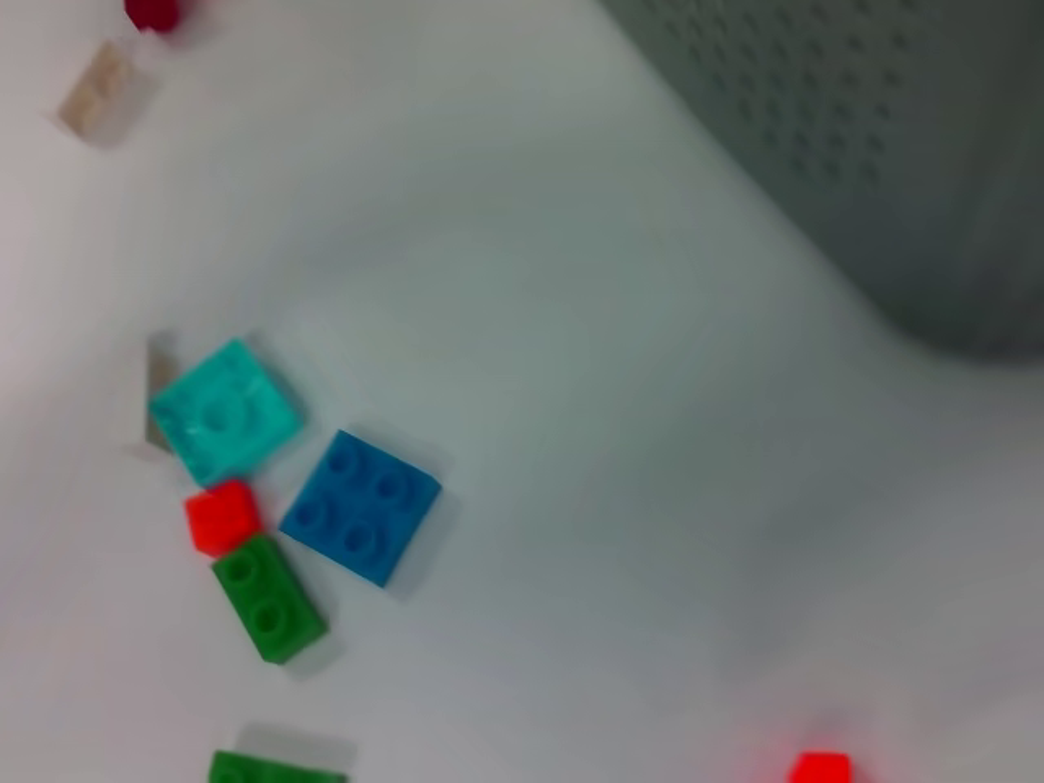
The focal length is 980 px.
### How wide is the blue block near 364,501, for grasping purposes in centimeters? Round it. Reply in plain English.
Approximately 3 centimetres.

